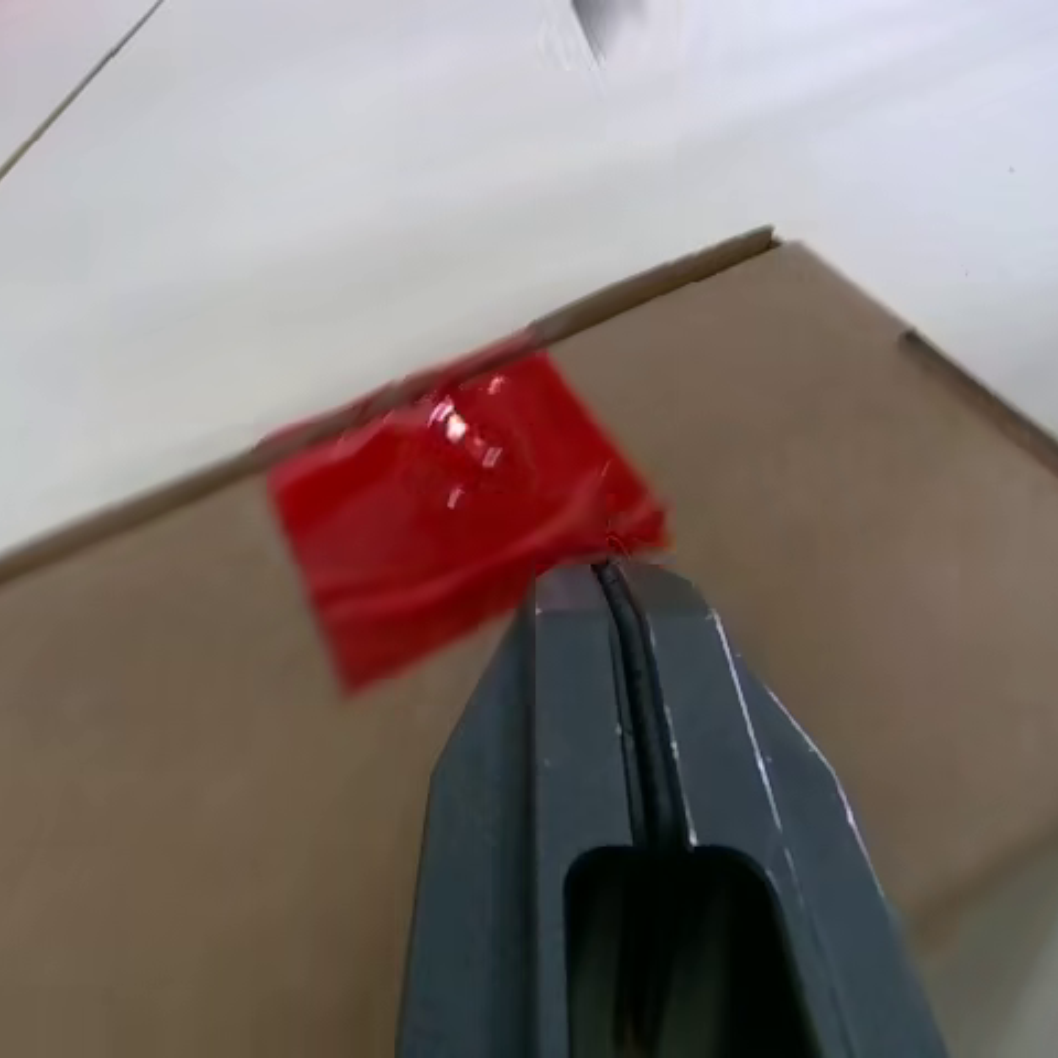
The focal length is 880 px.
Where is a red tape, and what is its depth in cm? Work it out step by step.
Pixel: (426, 516)
Opposite edges: (305, 581), (608, 437)
Size in the image = sqrt((608 - 305)^2 + (581 - 437)^2) = 335 px
Physical size: about 4.5 cm
Depth = focal length * physical size / size in the image = 880 * 4.5 / 335 = 11.8 cm
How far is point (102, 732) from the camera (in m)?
0.101
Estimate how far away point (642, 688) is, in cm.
6.9
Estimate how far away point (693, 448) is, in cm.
12.0
